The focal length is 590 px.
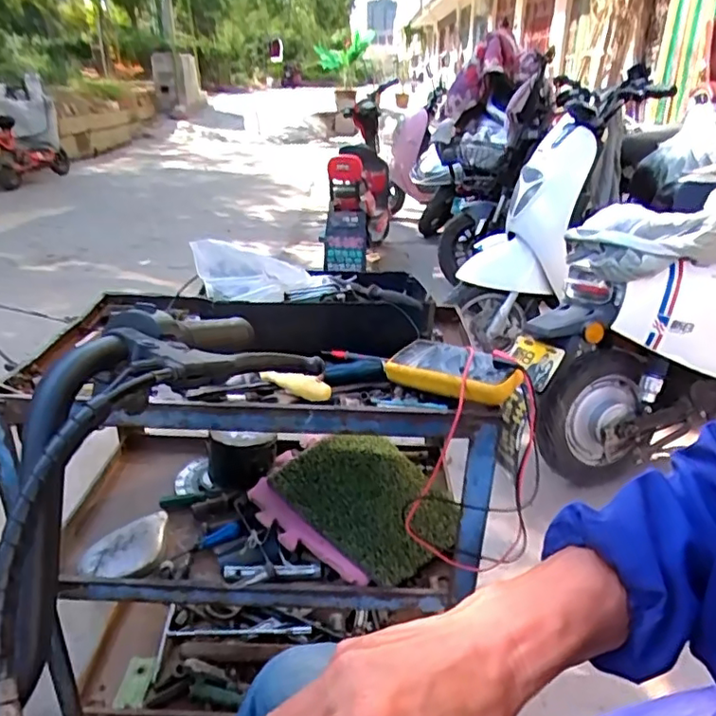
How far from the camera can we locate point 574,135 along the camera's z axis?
75.76 inches

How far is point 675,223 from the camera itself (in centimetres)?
140.4

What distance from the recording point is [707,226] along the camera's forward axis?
137.2 centimetres

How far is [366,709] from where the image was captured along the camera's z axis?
10.85 inches

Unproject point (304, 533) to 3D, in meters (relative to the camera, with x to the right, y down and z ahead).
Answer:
(-0.083, 0.271, 0.916)

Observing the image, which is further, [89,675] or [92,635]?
[92,635]

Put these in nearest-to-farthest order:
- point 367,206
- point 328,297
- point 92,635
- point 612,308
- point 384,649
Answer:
point 384,649
point 328,297
point 92,635
point 612,308
point 367,206

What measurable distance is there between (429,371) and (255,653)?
64.2cm

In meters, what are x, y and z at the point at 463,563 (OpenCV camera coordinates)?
(0.143, 0.277, 0.801)

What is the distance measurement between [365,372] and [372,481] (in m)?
0.264

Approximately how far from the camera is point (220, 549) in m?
0.935

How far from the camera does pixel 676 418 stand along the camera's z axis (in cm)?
155.4

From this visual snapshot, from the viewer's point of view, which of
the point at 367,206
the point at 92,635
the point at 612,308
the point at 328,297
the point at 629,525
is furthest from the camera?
the point at 367,206

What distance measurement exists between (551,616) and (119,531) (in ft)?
2.487

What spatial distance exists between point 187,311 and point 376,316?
363 mm

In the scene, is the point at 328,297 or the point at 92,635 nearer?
the point at 328,297

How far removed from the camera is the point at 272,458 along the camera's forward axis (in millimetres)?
1062

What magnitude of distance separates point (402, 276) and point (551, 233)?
108.1 cm

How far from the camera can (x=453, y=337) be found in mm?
1026

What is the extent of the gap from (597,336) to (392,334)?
82.6 centimetres

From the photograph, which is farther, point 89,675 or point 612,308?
point 612,308

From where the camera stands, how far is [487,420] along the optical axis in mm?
716

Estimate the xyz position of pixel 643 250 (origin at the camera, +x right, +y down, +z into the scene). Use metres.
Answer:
(0.666, -0.251, 1.384)
